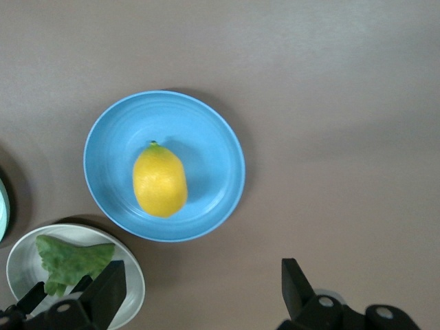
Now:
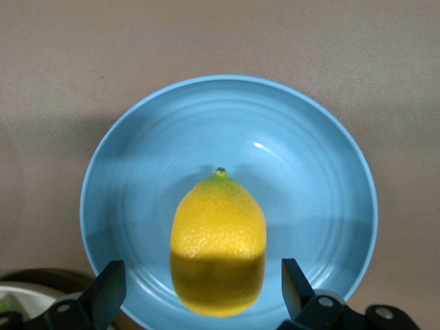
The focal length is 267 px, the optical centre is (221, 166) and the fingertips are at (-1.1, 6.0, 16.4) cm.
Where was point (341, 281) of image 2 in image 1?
[229, 199]
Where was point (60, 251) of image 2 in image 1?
[81, 205]
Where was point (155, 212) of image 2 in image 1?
[127, 172]
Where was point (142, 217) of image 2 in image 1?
[121, 176]
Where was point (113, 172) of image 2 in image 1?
[98, 153]
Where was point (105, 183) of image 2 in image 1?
[96, 160]
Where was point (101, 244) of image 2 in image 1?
[102, 196]
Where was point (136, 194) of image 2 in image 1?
[114, 163]
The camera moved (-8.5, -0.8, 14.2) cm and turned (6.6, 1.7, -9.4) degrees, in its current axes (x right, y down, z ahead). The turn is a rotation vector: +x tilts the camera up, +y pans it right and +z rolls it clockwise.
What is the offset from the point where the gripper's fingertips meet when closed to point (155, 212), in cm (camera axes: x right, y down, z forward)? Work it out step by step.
Match in image 1: (127, 172)
Lens distortion: small
With the camera's turn undone = (127, 172) rotated by (-6.6, -1.7, 9.4) degrees = (115, 187)
Disparity in x = 115 - 155 = -40 px
Pixels from centre = 115 - 221 = -106 px
Depth = (focal length × move right - pixels from centre × move ahead) / disparity = (267 × (-8.5) - (-106) × 14.2) / (-40) = (-2269.5 - (-1505.2)) / (-40) = -764.3 / (-40) = 19.1 cm
Right of the camera = (x - centre x) × depth / focal length = (155 - 221) × 19.1 / 267 = -4.7 cm
Down from the camera = (y - centre y) × depth / focal length = (212 - 166) × 19.1 / 267 = 3.3 cm
From the fingertips = (right, down, depth) - fingertips = (-4.7, 3.3, 19.1) - (-1.1, 6.0, 16.4) = (-3.6, -2.7, 2.7) cm
Between the fingers? no
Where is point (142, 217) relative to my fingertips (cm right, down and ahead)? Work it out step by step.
Match in image 1: (121, 176)
Lens distortion: small
With the camera's turn undone = (121, 176) rotated by (-6.6, -1.7, 9.4) degrees = (108, 190)
Disparity in x = 108 - 142 = -34 px
Pixels from centre = 108 - 221 = -113 px
Depth = (focal length × move right - pixels from centre × move ahead) / disparity = (267 × (-8.5) - (-113) × 14.2) / (-34) = (-2269.5 - (-1604.6)) / (-34) = -664.9 / (-34) = 19.6 cm
Right of the camera = (x - centre x) × depth / focal length = (142 - 221) × 19.6 / 267 = -5.8 cm
Down from the camera = (y - centre y) × depth / focal length = (217 - 166) × 19.6 / 267 = 3.7 cm
From the fingertips = (right, down, depth) - fingertips = (-5.8, 3.7, 19.6) - (-1.1, 6.0, 16.4) = (-4.7, -2.3, 3.2) cm
Between the fingers? no
